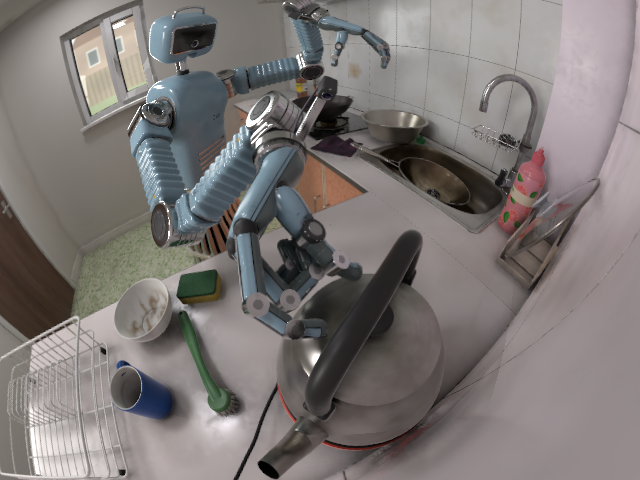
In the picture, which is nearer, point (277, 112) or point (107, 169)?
point (277, 112)

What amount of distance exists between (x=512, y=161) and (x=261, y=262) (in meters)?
1.012

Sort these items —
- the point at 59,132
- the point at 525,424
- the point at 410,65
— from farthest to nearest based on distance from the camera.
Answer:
the point at 59,132 → the point at 410,65 → the point at 525,424

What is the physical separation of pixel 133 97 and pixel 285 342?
231.8 centimetres

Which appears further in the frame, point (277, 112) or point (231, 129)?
point (231, 129)

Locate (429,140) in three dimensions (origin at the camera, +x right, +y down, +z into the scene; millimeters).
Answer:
(524, -476, 1046)

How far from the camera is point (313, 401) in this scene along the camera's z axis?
133mm

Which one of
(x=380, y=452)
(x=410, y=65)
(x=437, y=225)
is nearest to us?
(x=380, y=452)

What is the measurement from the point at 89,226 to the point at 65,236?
0.994 ft

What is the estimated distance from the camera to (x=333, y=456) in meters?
0.273

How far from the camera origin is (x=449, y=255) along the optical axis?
0.542m

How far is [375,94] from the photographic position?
1.228 m

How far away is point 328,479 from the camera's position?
0.238m

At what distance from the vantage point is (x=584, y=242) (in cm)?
19.2

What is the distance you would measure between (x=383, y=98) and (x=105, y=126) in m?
2.129

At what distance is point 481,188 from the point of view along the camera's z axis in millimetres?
835

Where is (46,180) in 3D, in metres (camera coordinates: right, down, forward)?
(-2.436, -0.530, 1.191)

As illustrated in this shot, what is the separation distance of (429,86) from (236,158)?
1.034 m

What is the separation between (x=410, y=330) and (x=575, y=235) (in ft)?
1.394

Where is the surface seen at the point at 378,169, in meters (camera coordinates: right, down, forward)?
(0.207, -0.249, 0.840)

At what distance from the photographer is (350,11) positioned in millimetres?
1003

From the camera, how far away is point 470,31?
58.5 centimetres

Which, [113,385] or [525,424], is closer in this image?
[525,424]
